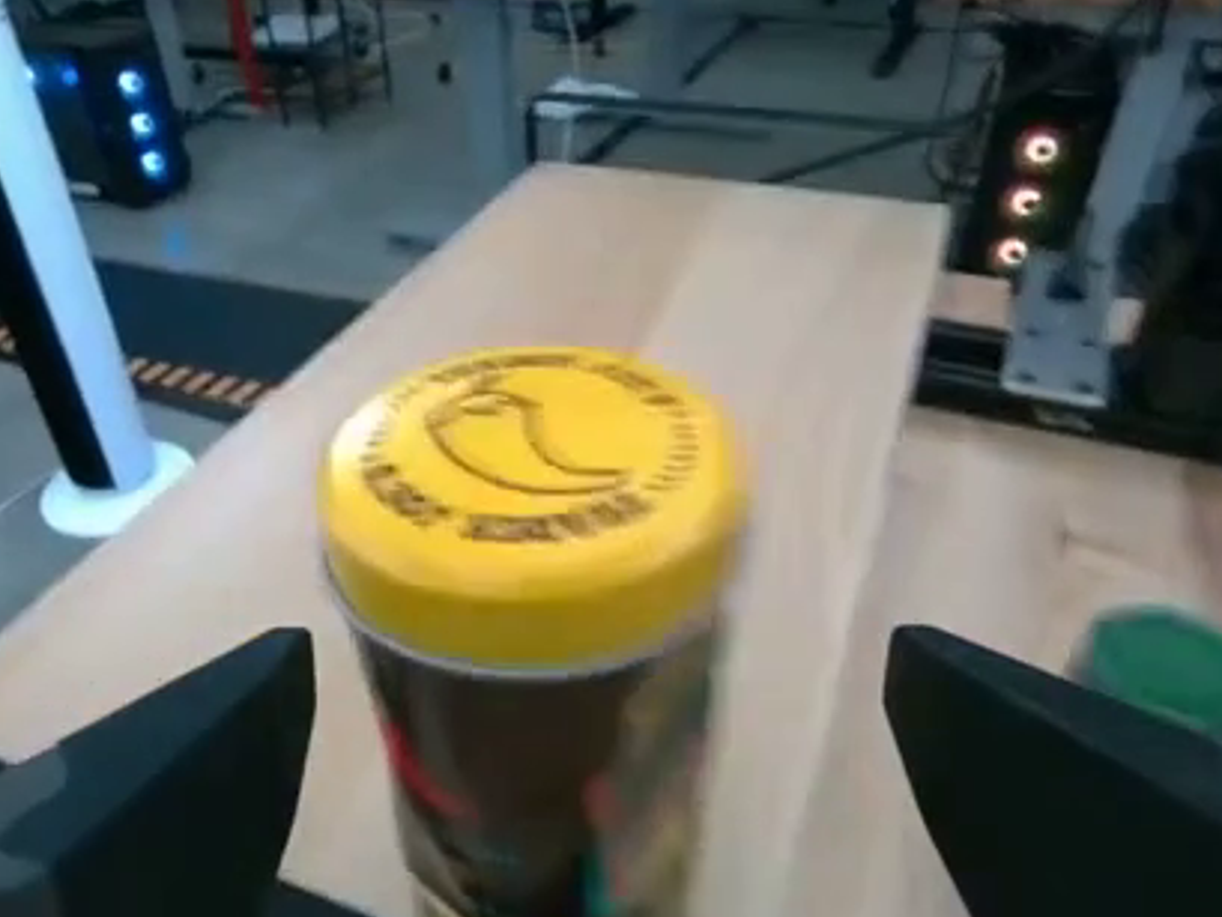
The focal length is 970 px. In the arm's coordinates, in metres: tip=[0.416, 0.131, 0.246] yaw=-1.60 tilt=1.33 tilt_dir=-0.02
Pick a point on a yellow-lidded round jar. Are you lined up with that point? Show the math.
Yellow-lidded round jar: at (536, 667)
Where the gripper would land if it went straight down: (616, 679)
Gap right in the picture ~ -0.009 m
Gap up in the picture ~ -0.005 m
Picture right, in the arm's axes = (cos(yaw), sin(yaw)) = (cos(-1.60), sin(-1.60)) = (-0.029, -1.000)
Picture up, in the arm's axes = (-sin(yaw), cos(yaw)) = (1.000, -0.029)
Move = gap right * picture right + gap up * picture up = -0.009 * (-0.029, -1.000) + (-0.005) * (1.000, -0.029) = (-0.005, 0.009) m
New position = tip + move = (0.416, 0.131) + (-0.005, 0.009) = (0.411, 0.140) m
Length of the move = sqrt((-0.005)**2 + 0.009**2) = 0.010 m
Lined up (within 0.02 m)? 0.010 < 0.02, so yes
